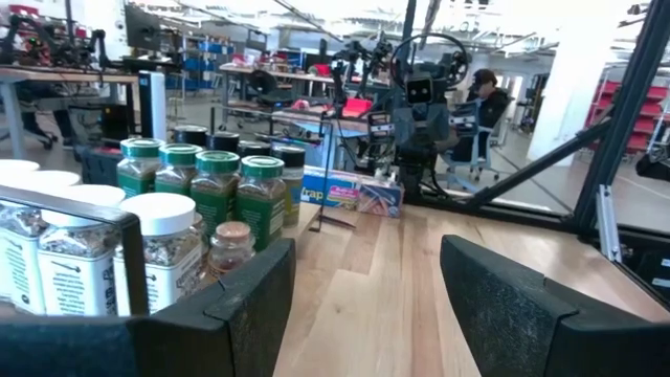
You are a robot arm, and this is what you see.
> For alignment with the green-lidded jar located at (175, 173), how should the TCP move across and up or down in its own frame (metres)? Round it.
Left by 0.18 meters, down by 0.05 meters.
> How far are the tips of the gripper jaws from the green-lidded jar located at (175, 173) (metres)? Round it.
0.31 meters.
